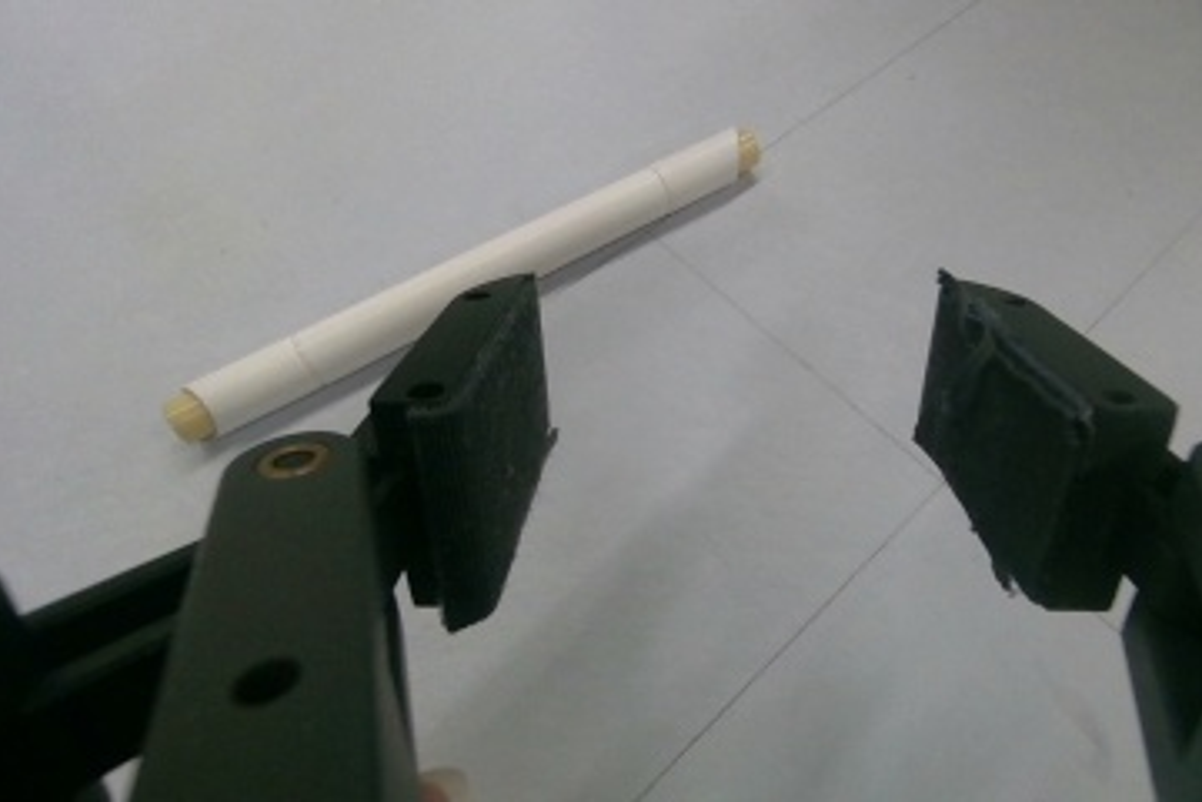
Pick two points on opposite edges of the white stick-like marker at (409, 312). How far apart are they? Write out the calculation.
True size: about 14.8 cm
Endpoints: (171, 425), (760, 147)
Apparent size = sqrt((760 - 171)^2 + (425 - 147)^2) = 651 px
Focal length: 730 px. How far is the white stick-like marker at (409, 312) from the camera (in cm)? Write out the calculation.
Depth = focal length * true size / apparent size = 730 * 14.8 / 651 = 16.6 cm
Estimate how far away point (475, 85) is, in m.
0.209
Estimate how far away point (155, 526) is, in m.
0.145
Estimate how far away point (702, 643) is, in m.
0.134
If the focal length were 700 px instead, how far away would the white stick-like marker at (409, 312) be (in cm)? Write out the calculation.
Depth = focal length * true size / apparent size = 700 * 14.8 / 651 = 15.9 cm
